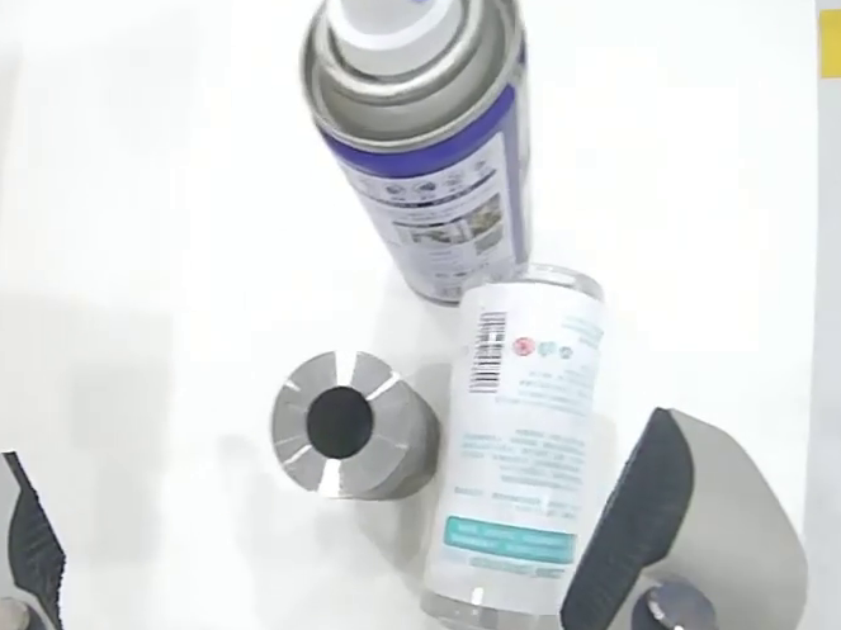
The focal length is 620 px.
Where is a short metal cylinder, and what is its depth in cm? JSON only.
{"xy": [353, 431], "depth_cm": 16.6}
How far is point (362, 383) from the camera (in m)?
0.162
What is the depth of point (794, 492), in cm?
16.9
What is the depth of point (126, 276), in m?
0.248
